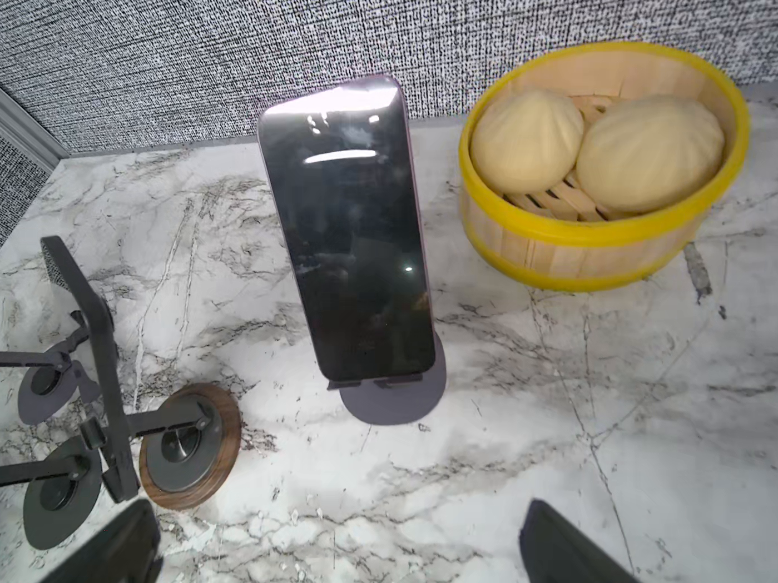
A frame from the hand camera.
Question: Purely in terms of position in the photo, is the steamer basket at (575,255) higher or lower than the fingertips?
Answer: higher

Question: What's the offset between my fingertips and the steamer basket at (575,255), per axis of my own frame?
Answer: right by 146 mm, up by 12 mm, forward by 167 mm

